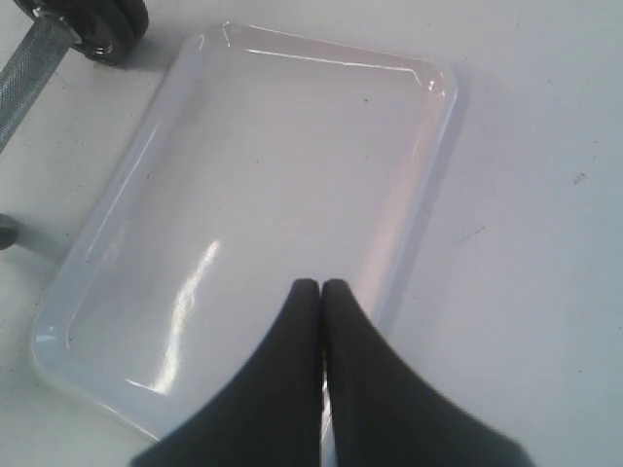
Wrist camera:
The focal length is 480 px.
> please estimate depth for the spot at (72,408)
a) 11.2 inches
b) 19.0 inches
a
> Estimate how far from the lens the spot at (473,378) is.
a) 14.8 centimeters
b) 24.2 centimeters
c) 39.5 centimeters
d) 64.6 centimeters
b
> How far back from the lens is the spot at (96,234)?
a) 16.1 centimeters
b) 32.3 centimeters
b
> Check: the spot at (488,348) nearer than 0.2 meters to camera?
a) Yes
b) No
b
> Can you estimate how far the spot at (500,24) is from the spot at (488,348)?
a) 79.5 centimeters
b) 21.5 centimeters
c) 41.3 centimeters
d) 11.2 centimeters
b
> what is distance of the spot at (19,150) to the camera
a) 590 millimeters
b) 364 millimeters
b
